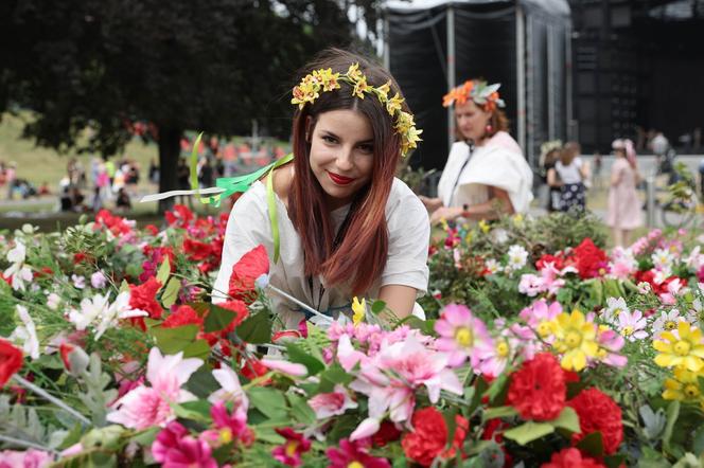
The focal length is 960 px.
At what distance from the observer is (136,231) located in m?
5.05

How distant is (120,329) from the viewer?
1542 mm

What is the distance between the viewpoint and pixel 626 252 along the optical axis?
4.72 m

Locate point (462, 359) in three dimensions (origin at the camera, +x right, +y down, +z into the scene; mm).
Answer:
(150, 170, 1304)

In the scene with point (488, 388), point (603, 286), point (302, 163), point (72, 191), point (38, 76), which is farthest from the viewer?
point (72, 191)

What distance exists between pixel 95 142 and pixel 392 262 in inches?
928

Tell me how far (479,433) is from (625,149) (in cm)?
1300

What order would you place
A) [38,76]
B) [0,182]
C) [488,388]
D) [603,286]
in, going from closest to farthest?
[488,388], [603,286], [38,76], [0,182]

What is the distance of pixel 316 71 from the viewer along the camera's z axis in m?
2.70

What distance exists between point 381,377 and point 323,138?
127cm

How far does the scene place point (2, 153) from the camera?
4866cm

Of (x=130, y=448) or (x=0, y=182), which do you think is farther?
(x=0, y=182)

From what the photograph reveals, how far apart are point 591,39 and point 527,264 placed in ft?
105

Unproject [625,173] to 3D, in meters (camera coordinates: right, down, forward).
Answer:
(3.88, -0.87, 13.66)

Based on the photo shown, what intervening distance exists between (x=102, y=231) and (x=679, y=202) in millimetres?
3472

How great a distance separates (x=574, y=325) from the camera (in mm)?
1367

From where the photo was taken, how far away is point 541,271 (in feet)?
14.9

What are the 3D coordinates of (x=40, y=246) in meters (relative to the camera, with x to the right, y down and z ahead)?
(-1.22, 0.05, 3.78)

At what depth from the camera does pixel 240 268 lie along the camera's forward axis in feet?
6.43

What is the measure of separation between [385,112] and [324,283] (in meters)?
0.49

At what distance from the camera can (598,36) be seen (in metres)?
35.0

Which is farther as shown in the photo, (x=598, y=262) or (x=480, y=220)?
(x=480, y=220)

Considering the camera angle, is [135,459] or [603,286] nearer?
[135,459]
